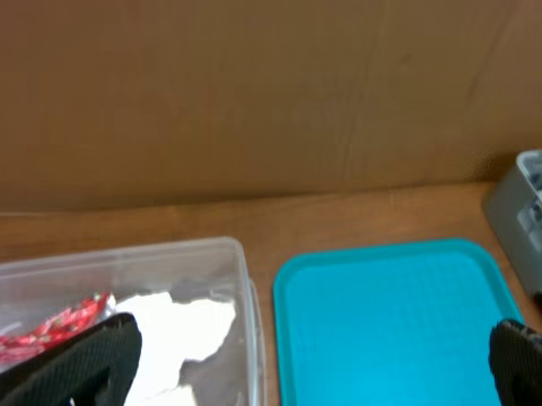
### my fingertips and the teal tray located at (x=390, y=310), less than 75 cm apart?
Yes

